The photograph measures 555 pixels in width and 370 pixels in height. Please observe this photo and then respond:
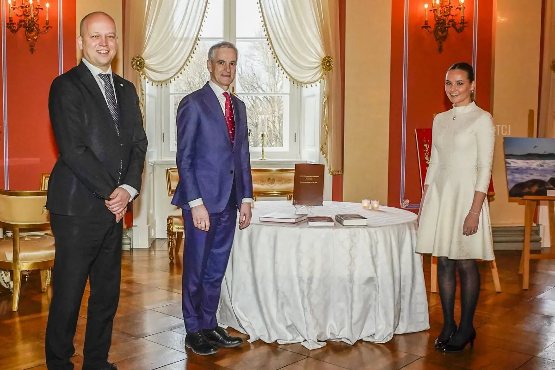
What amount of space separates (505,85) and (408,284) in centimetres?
345

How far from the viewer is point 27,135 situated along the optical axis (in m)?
5.39

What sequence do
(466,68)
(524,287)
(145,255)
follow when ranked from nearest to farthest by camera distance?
(466,68) → (524,287) → (145,255)

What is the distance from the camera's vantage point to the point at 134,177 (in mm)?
2508

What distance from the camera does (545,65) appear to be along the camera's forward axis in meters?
5.97

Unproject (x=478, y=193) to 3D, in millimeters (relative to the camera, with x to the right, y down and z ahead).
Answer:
(1029, 41, 2922)

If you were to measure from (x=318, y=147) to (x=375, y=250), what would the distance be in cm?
293

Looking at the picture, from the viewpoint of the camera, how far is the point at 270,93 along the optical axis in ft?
20.7

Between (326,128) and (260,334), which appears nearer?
(260,334)

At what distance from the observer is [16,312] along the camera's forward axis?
377cm

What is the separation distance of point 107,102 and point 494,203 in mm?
4712

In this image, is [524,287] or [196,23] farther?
[196,23]

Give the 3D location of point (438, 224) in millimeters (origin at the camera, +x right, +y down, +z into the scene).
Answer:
(859, 211, 3049)

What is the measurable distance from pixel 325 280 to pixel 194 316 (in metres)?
0.73

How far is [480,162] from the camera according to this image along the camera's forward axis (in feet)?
9.70

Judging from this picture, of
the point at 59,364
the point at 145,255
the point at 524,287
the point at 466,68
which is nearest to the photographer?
the point at 59,364

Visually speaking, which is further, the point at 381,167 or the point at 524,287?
the point at 381,167

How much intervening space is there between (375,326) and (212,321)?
2.98 ft

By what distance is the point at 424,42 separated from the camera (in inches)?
229

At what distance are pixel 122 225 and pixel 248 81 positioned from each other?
395cm

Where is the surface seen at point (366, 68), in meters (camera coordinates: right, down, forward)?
(0.89, -1.17, 5.75)

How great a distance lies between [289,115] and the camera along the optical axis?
6.33 meters

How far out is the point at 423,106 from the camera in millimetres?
5859
